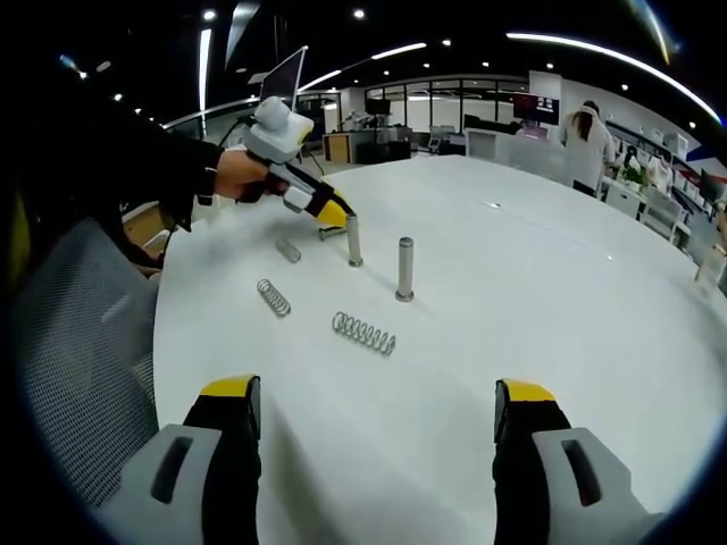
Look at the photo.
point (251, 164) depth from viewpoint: 24.6 centimetres
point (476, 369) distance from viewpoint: 15.3 centimetres
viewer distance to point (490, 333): 17.8 centimetres
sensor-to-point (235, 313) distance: 21.2 centimetres
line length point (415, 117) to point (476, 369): 657.4 centimetres
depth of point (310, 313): 20.9 centimetres
